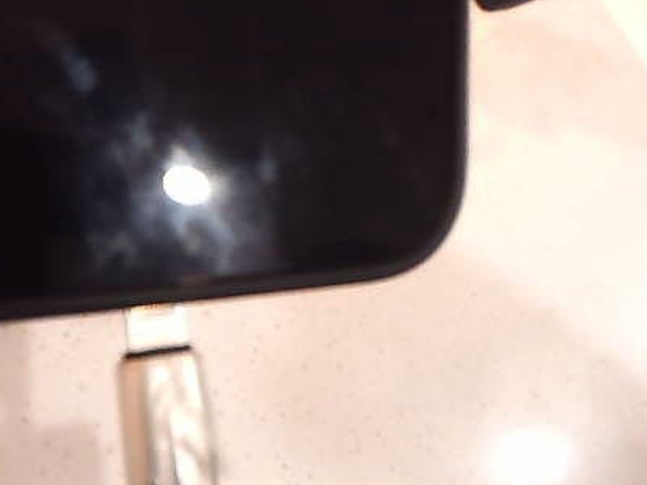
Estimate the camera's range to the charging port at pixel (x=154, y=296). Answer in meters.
0.08 meters
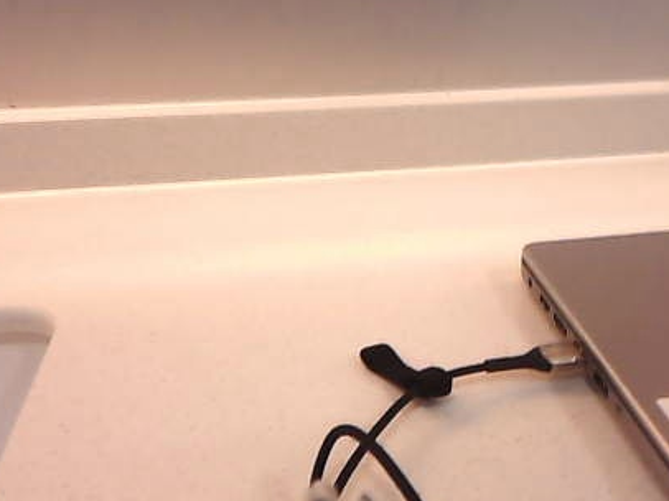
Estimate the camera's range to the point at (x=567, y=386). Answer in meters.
0.30 meters
